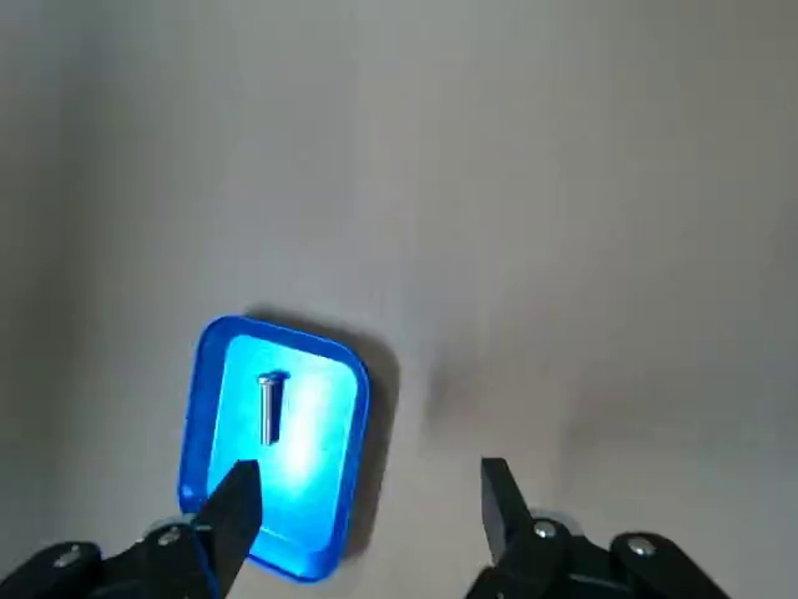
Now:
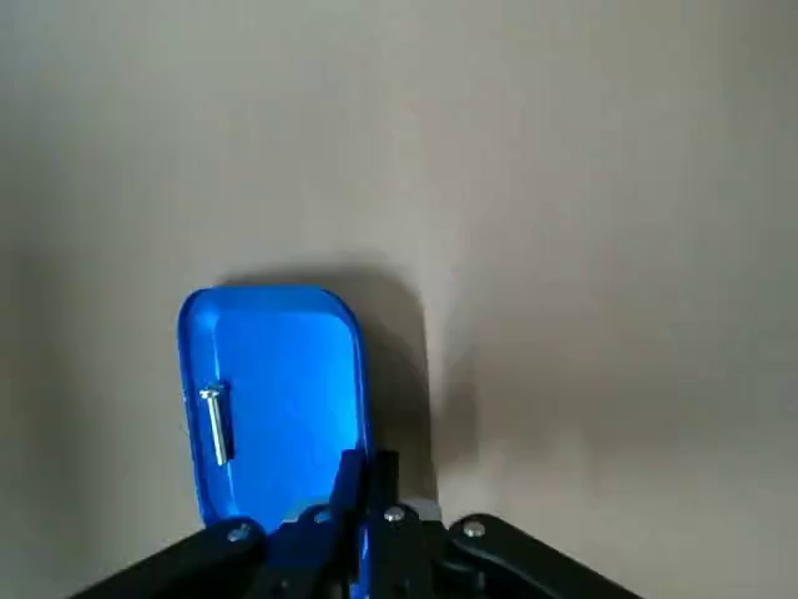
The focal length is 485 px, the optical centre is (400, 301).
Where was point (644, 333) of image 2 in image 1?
[537, 413]
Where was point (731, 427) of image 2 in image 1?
[579, 494]
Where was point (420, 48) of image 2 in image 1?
[435, 163]
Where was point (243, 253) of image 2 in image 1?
[259, 269]
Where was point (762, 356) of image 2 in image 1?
[610, 450]
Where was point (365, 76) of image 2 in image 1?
[390, 169]
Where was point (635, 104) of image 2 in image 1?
[570, 253]
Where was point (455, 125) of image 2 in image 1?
[445, 226]
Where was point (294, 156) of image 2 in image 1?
[320, 209]
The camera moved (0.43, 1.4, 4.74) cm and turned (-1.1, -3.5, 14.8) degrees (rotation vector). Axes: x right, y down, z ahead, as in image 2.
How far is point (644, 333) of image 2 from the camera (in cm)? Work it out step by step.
Same point in image 1: (537, 413)
Lens distortion: small
With the camera's turn undone = (537, 413) rotated by (1.1, 3.5, -14.8) degrees = (592, 362)
Shift in x = 592 - 644 = -52 px
Pixels from centre = 592 - 400 = 192 px
Depth = (focal length * move right - pixels from centre * move ahead) / shift = (485 * 0.43 - 192 * 4.74) / (-52) = (208.55 - 910.08) / (-52) = -701.53 / (-52) = 13.5 cm
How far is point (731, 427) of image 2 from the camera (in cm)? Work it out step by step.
Same point in image 1: (579, 494)
Lens distortion: small
With the camera's turn undone = (579, 494) rotated by (1.1, 3.5, -14.8) degrees = (656, 432)
Shift in x = 656 - 731 = -75 px
Pixels from centre = 656 - 400 = 256 px
Depth = (focal length * move right - pixels from centre * move ahead) / shift = (485 * 0.43 - 256 * 4.74) / (-75) = (208.55 - 1213.44) / (-75) = -1004.89 / (-75) = 13.4 cm
